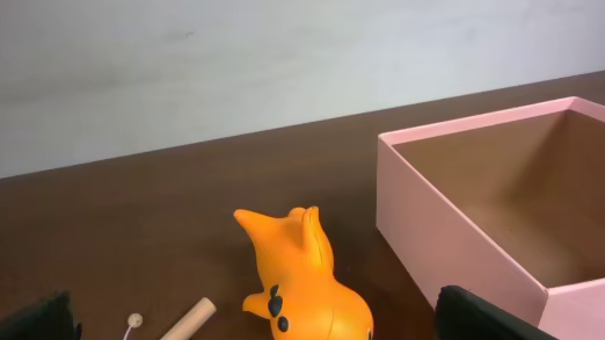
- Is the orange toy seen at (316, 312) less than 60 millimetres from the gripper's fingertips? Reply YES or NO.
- NO
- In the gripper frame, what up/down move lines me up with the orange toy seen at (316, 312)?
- down by 99 millimetres
